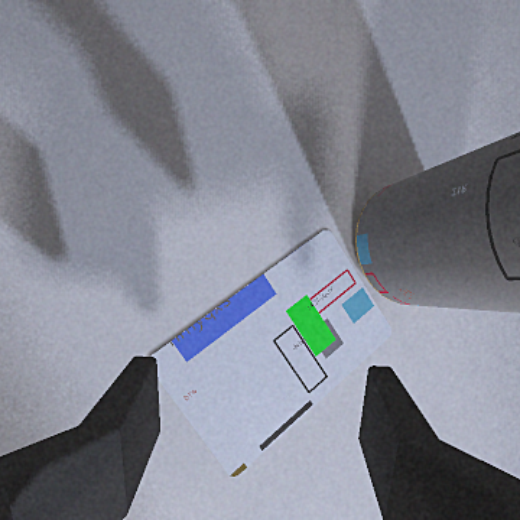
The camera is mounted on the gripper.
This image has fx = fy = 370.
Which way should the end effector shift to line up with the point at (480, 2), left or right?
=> right
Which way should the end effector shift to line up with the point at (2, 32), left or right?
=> left
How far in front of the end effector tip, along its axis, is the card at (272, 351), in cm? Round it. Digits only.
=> 4
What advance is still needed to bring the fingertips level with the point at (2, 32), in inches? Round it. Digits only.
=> 2
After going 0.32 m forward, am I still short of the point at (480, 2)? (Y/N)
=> N
